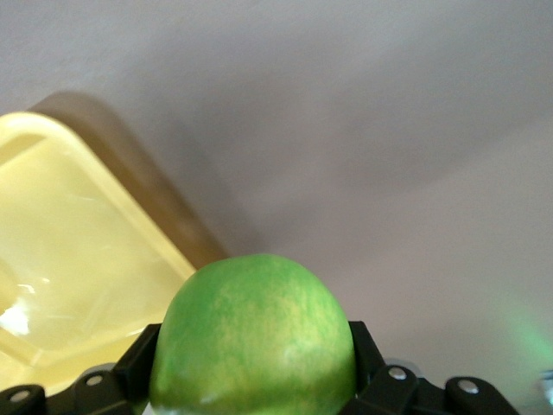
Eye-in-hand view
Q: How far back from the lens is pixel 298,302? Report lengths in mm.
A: Approximately 122 millimetres.
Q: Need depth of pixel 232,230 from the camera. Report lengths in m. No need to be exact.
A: Approximately 0.30 metres.
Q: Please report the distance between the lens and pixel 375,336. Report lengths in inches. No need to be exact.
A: Approximately 15 inches.
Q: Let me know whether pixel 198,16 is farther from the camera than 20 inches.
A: No.
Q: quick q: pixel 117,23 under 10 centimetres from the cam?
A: No.
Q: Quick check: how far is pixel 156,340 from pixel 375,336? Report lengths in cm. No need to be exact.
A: Approximately 31 centimetres.
